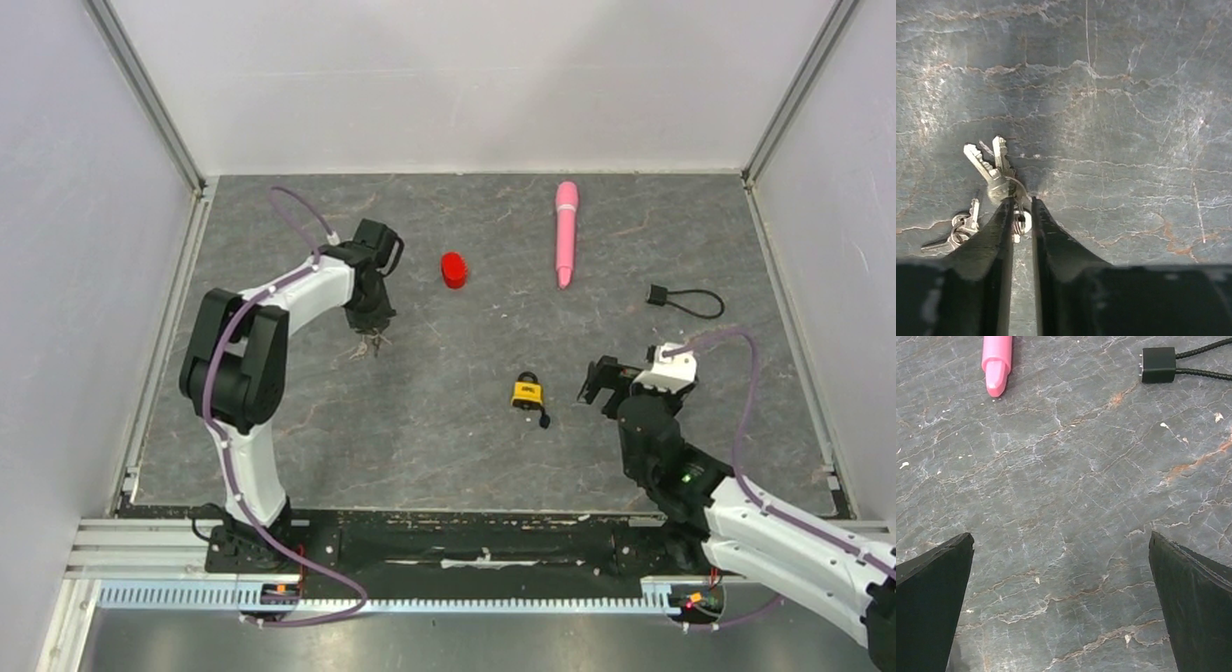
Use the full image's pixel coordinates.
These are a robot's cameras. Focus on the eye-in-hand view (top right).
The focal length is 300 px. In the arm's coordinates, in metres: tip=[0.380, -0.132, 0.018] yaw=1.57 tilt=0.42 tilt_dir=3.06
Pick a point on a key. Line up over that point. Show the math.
Key: at (991, 171)
Where the gripper would land: (1022, 198)
Gap right in the image ≈ -0.015 m
Gap up in the image ≈ 0.015 m
Image right, in the arm's axes = (cos(yaw), sin(yaw)) = (cos(1.57), sin(1.57)) = (0.001, 1.000)
Image up, in the arm's axes = (-sin(yaw), cos(yaw)) = (-1.000, 0.001)
Move = gap right × image right + gap up × image up = -0.015 × (0.001, 1.000) + 0.015 × (-1.000, 0.001) = (-0.015, -0.015) m
New position = tip + move = (0.380, -0.132) + (-0.015, -0.015) = (0.365, -0.147) m
Length of the move = √((-0.015)² + (-0.015)²) = 0.021 m
Lined up to begin with (within 0.02 m)? 0.021 ≥ 0.02, so no
